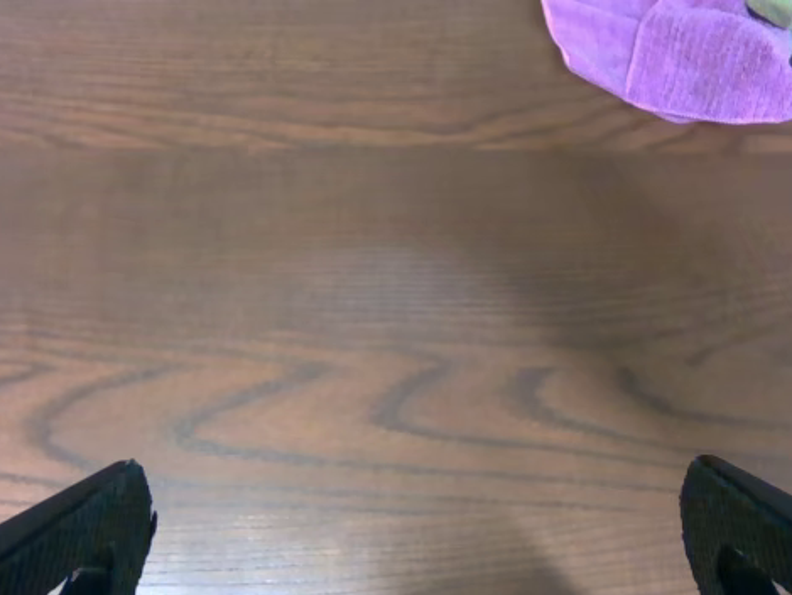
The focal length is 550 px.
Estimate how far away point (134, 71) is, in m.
0.465
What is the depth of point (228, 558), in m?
0.346
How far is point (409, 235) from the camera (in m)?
0.420
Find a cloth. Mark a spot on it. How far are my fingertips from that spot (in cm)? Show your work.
Where the fingertips would meet: pixel (404, 503), depth ~ 9.5 cm
Cloth: pixel (683, 56), depth ~ 42.6 cm
Ahead = object depth - fingertip depth = 42.6 - 9.5 = 33.1 cm
Right of the fingertips ~ 21.8 cm
Down from the fingertips ~ -22.7 cm
Straight-line distance = sqrt(ahead**2 + right**2 + down**2) = sqrt(33.1**2 + 21.8**2 + (-22.7)**2) = 45.7 cm
